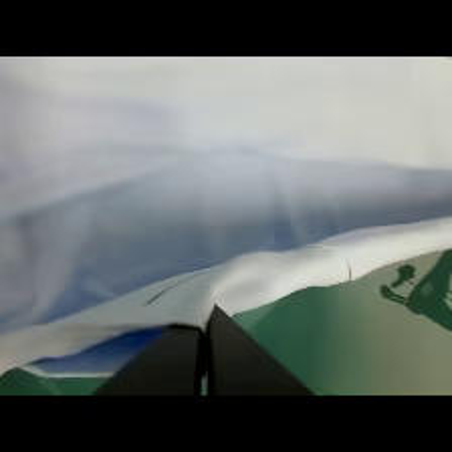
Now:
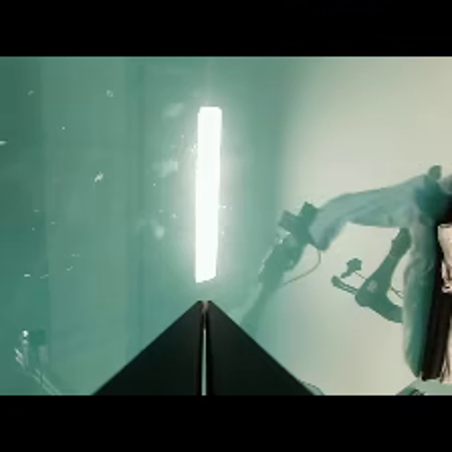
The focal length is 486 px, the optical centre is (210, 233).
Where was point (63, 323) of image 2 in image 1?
out of view
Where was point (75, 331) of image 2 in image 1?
out of view
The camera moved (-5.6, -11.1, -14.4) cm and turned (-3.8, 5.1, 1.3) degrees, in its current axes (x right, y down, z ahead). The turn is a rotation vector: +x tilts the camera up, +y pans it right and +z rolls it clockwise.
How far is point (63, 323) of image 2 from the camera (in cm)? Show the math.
Same point in image 1: out of view, so can't triangulate
Depth ≈ 37.6 cm
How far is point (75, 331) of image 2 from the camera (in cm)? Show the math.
Same point in image 1: out of view, so can't triangulate
Depth ≈ 38.5 cm
